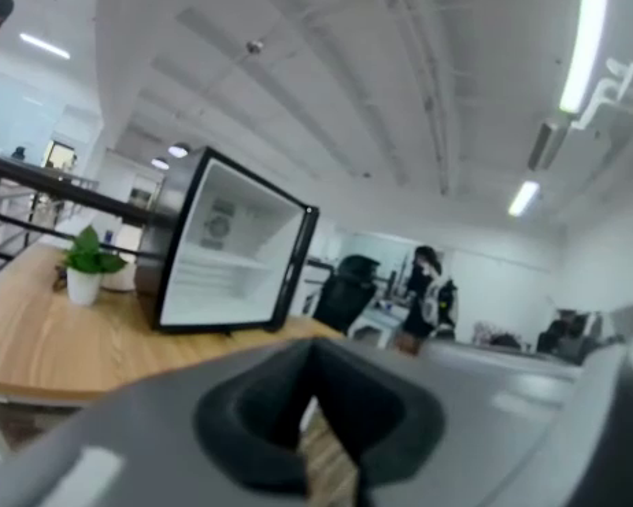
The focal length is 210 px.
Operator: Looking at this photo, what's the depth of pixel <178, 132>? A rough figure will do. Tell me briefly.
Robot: Measured from the camera, pixel <178, 132> is 372 cm away.
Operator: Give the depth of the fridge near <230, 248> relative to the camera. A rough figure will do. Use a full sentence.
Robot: Judging by eye, the fridge near <230, 248> is 73 cm from the camera.
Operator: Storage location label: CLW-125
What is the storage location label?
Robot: The storage location label is CLW-125.
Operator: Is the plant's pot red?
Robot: No, the pot is white.
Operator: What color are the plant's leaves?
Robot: Green
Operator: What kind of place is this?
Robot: It looks like an indoor office or workspace.
